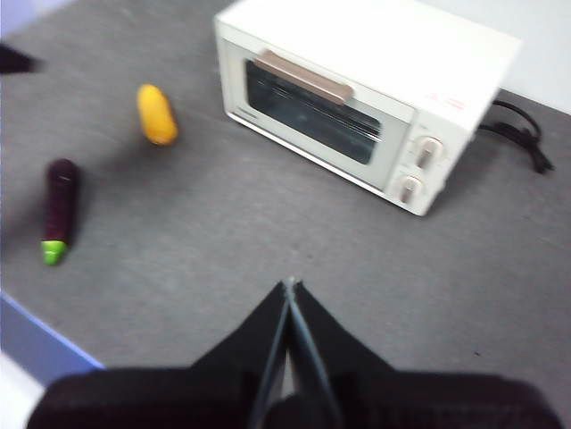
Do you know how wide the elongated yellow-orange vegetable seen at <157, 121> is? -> approx. 5.2 centimeters
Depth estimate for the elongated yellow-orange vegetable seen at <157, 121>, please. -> approx. 65.4 centimeters
